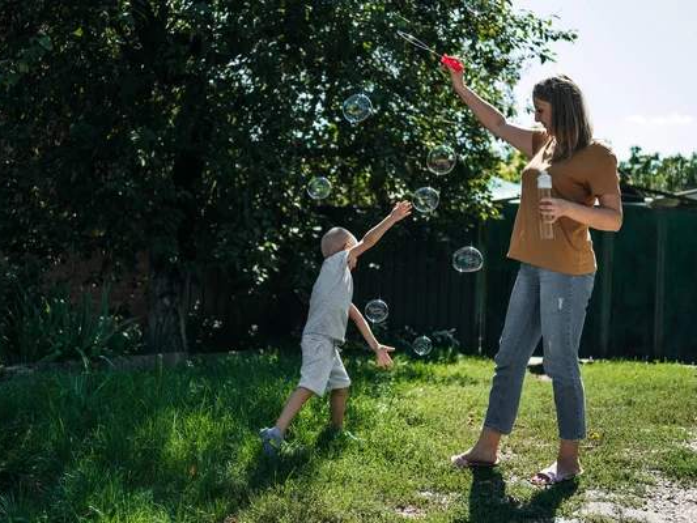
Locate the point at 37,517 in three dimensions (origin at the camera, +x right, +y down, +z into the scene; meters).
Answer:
(-1.23, 1.01, 3.37)

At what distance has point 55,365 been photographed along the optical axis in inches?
242

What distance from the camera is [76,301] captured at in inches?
385

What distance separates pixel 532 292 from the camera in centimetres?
439

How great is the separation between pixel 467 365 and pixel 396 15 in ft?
12.0

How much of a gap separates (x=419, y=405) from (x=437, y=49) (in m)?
4.29

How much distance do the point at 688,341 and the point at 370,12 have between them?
595 cm

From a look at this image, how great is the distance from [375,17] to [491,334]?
4875 millimetres

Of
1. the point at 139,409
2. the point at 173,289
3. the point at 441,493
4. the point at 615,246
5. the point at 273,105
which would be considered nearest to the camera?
the point at 441,493

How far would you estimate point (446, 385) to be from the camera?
7.32m

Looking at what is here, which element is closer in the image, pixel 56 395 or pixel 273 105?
pixel 56 395

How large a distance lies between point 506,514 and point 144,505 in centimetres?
155

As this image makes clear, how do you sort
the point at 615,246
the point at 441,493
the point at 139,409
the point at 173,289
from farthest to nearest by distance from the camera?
the point at 615,246, the point at 173,289, the point at 139,409, the point at 441,493

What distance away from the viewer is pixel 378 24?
765cm

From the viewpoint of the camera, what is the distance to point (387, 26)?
7817 mm

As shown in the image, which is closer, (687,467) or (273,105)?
(687,467)

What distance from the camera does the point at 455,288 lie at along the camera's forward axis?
36.3 feet

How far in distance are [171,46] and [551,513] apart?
538cm

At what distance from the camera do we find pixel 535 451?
4.87 metres

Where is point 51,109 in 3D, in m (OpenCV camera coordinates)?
(-2.65, -1.36, 7.58)

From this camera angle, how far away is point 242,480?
3.88 metres

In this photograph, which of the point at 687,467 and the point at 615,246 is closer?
the point at 687,467

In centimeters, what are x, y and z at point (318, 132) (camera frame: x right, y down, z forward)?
(-30, -128, 842)
